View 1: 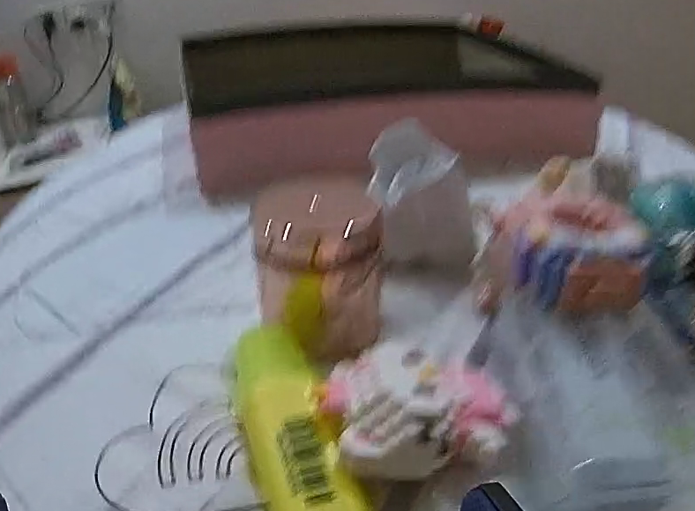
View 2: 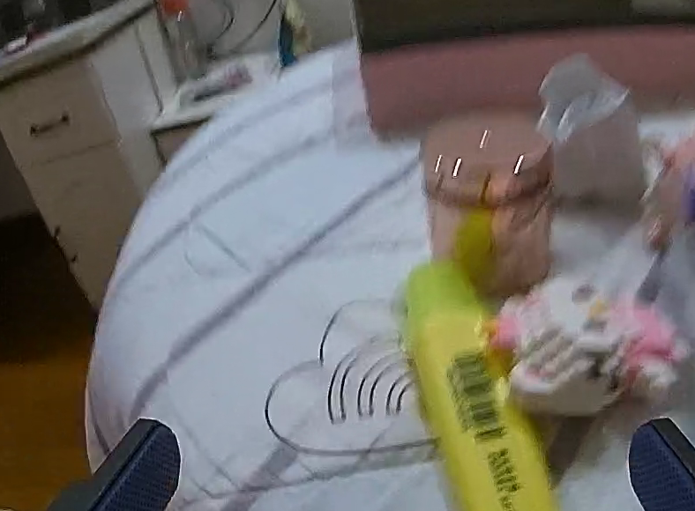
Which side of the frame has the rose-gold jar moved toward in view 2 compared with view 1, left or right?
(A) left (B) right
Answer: B
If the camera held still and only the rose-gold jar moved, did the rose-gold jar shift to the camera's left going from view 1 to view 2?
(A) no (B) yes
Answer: A
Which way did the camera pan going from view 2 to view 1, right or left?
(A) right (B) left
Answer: A
